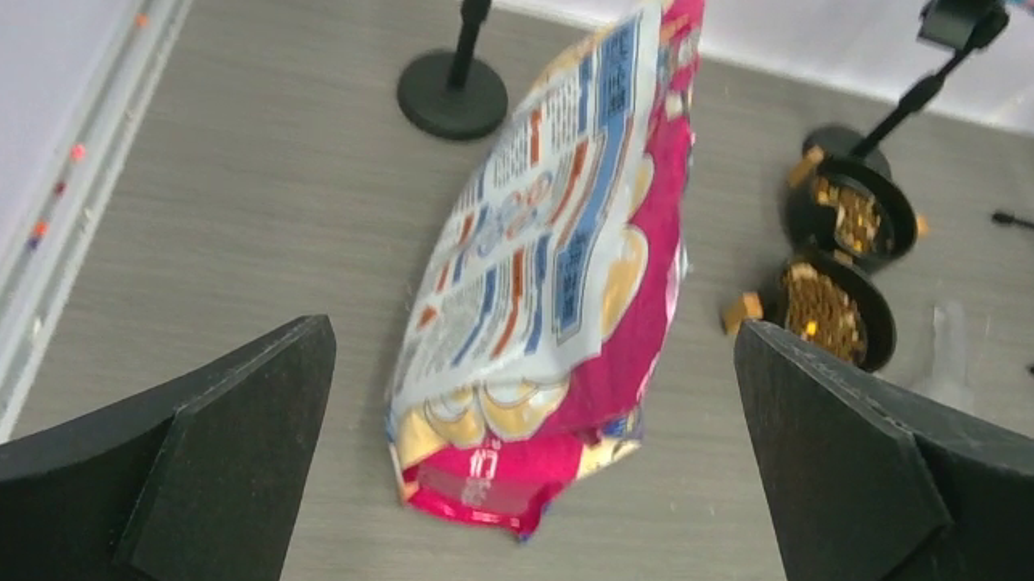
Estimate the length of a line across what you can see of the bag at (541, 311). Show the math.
Actual size ≈ 34.8 cm
Edge pixels: (486, 524), (618, 23)
Apparent size = √((618 − 486)² + (524 − 23)²) = 518 px
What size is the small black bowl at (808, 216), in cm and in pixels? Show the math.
Actual size ≈ 14.4 cm
Edge pixels: (788, 191), (917, 236)
Apparent size = √((917 − 788)² + (236 − 191)²) = 137 px
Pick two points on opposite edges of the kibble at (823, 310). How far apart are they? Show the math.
Actual size ≈ 8.5 cm
Edge pixels: (786, 290), (862, 332)
Apparent size = √((862 − 786)² + (332 − 290)²) = 87 px
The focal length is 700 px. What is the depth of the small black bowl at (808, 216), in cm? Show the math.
Distance from the camera = focal length × actual size / apparent size = 700 × 14.4 / 137 = 73.6 cm
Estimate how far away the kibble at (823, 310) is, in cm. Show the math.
Distance from the camera = focal length × actual size / apparent size = 700 × 8.5 / 87 = 68.4 cm
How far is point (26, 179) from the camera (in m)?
0.562
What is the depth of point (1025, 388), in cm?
72.1
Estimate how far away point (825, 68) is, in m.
0.882
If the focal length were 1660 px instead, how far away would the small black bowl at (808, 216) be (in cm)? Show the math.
Distance from the camera = focal length × actual size / apparent size = 1660 × 14.4 / 137 = 174.5 cm
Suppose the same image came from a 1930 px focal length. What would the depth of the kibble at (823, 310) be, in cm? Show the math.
Distance from the camera = focal length × actual size / apparent size = 1930 × 8.5 / 87 = 188.6 cm
